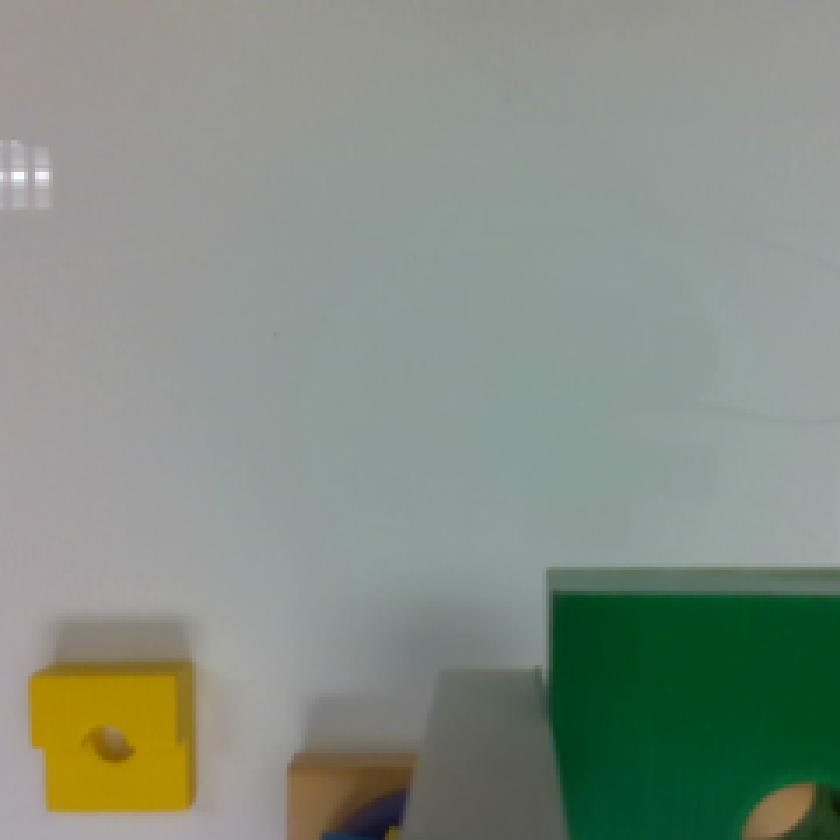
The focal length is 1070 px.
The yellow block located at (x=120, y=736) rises 1.7 centimetres from the tabletop.
